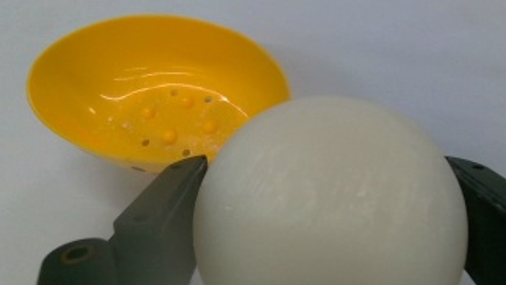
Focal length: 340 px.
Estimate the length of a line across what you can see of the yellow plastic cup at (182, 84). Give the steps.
Real span ≈ 10.3 cm
Endpoints: (38, 117), (275, 63)
Span in the image = √((275 - 38)² + (117 - 63)²) = 243 px
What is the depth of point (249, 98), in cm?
17.0
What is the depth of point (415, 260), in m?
0.063
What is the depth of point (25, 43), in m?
0.250
